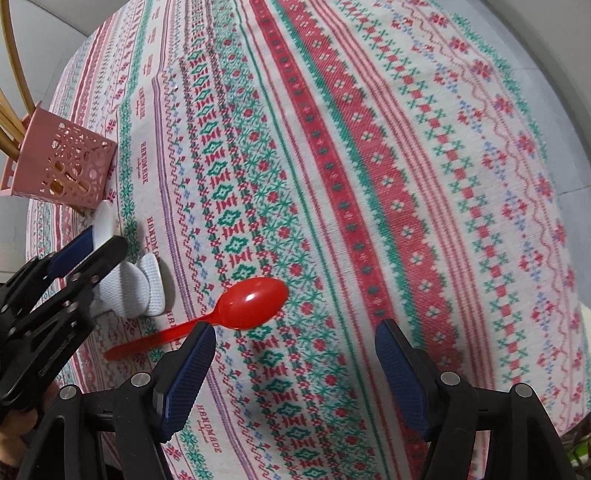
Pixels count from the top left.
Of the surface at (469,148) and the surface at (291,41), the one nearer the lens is the surface at (469,148).
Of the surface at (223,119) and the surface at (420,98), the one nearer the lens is the surface at (420,98).
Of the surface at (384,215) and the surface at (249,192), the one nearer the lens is the surface at (384,215).
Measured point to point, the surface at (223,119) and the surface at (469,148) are 6 inches apart.
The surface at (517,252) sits 4 inches from the camera.
